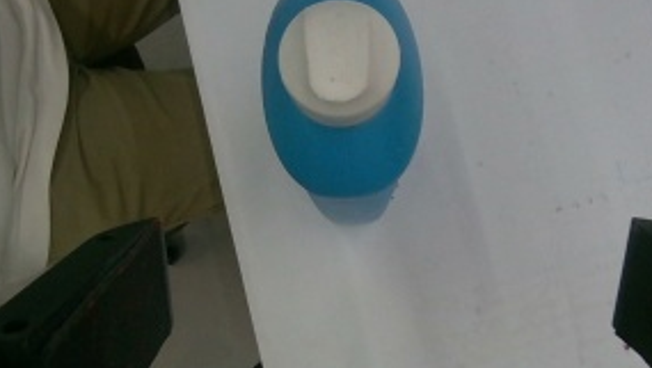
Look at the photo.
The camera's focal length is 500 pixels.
Quick one: depth of the blue bottle seen at [342, 92]?
(A) 12.3 cm
(B) 5.7 cm
(C) 2.7 cm
(D) 26.6 cm
Answer: (A)
Depth-wise, point [367, 138] or point [380, 293]: which comes first?
(A) point [380, 293]
(B) point [367, 138]
Answer: (B)
depth of point [202, 174]
(A) 79.8 cm
(B) 46.0 cm
(C) 241.0 cm
(D) 138.7 cm
Answer: (B)
Which is the closer of the two, point [582, 238] or point [211, 364]?
(A) point [211, 364]
(B) point [582, 238]
Answer: (B)
